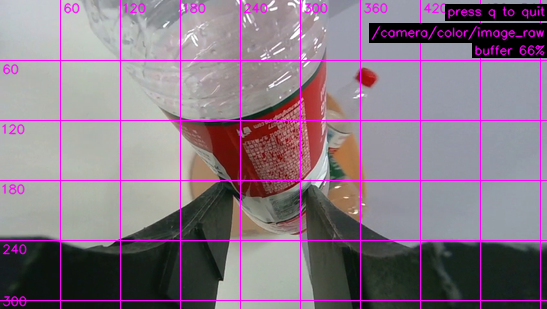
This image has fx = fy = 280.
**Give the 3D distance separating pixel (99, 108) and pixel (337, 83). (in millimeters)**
534 mm

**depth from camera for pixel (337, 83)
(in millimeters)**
722 mm

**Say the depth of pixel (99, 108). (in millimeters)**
409 mm

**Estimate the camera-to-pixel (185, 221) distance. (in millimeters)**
91 mm

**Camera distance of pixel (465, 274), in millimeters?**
31 mm

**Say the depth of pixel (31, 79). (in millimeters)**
350 mm

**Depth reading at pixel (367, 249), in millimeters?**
67 mm

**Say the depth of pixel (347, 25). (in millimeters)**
697 mm

